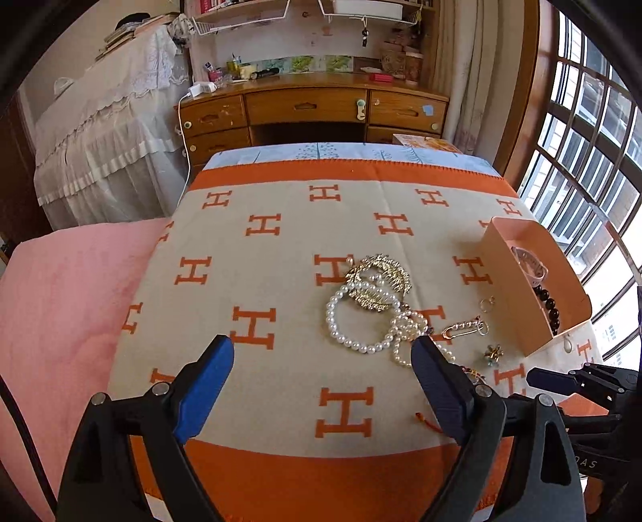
Prompt: Depth to the pin brooch at 466,327, please.
Response: Somewhere near 22.0 cm.

Prompt: What's the as-the-crow-flies distance from the surface at 122,200 to the pin brooch at 466,327?
Response: Roughly 156.4 cm.

Prompt: What is the distance between the pink box at 501,281 and the surface at 127,171, measured point to point?
Response: Straight line: 146.0 cm.

Prompt: How far off is the pink box at 501,281 from whoever took this picture?
Response: Roughly 24.5 cm from the viewpoint.

Prompt: Please tell me the depth of the surface at 445,242 as seen from the camera.
Response: The camera is 29.6 cm from the surface at 445,242.

